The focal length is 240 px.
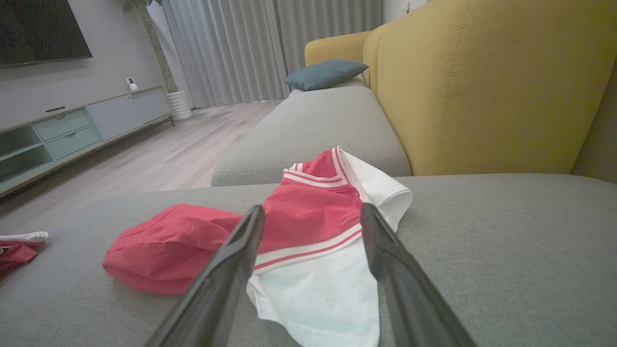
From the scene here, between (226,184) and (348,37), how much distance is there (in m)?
2.511

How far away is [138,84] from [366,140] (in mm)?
3346

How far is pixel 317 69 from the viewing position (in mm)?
1657

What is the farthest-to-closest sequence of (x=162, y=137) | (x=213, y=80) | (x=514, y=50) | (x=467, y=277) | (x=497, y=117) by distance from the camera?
(x=213, y=80) > (x=162, y=137) > (x=497, y=117) > (x=514, y=50) > (x=467, y=277)

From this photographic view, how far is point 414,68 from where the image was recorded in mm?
582

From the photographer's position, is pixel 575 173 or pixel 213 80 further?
pixel 213 80

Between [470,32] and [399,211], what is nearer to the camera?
[399,211]

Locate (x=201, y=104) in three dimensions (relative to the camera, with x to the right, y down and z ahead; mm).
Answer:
(-1797, -1483, 3942)

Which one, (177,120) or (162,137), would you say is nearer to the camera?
(162,137)

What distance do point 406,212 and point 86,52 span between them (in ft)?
10.667

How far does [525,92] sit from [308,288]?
50.4 cm

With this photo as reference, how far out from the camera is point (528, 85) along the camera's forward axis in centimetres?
39.8

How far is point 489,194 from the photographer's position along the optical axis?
0.339 metres

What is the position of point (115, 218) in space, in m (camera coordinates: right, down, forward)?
(-0.365, 0.048, 0.440)

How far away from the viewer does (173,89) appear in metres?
3.143

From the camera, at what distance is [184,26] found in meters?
3.371

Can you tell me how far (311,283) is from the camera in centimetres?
23.3

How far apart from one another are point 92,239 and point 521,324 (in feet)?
1.860

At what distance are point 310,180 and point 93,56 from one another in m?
3.270

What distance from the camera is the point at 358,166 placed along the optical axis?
0.344 m

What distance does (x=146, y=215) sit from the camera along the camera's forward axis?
42.6 cm

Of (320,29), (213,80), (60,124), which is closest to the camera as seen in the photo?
(60,124)

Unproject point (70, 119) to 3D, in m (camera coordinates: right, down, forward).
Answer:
(-1.911, -0.588, 1.822)
